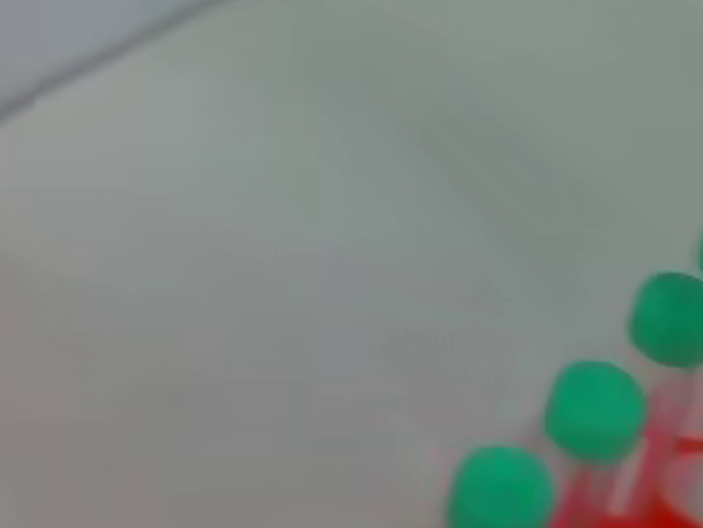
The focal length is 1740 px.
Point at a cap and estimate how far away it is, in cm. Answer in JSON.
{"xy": [598, 403], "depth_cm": 37.7}
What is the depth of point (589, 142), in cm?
64.7
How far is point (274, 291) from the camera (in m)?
0.552
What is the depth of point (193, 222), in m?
0.570
